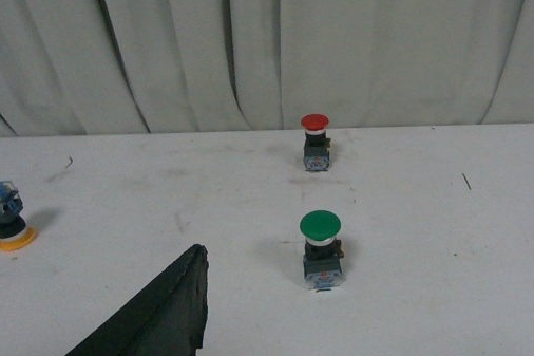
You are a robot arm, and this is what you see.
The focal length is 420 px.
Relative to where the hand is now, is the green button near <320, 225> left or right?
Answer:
left
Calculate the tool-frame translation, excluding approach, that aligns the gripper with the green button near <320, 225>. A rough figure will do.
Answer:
left by 2 cm / down by 19 cm
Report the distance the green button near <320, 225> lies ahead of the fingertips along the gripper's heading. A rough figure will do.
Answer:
around 23 cm
